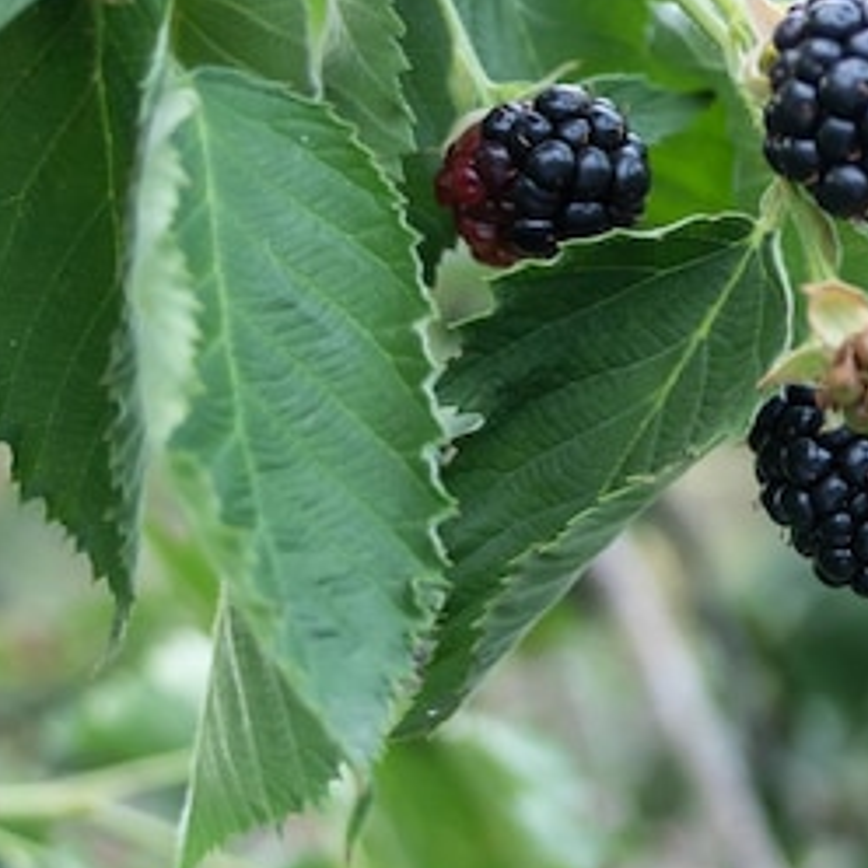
Estimate how far from the lens the surface at (617,404) is. (Unit: mm) The estimated depth of the surface at (617,404) from the camera is 345 mm.
Camera-to-green leaf near (309,404) range? (Unit: mm) Looking through the camera, the green leaf near (309,404) is about 321 mm away.
Distance between the surface at (61,190) and the green leaf near (309,404) please
(Unit: mm) Straight-line distance, the surface at (61,190) to the green leaf near (309,404): 40 mm.
Estimate the true distance between the surface at (250,344) and the surface at (617,404). (Unit: mm) The distance from the surface at (250,344) to the surface at (617,404) is 41 mm.
Give the depth of the surface at (61,190) relative to the camera. (Unit: mm) Seen from the camera, the surface at (61,190) lies at a depth of 343 mm.
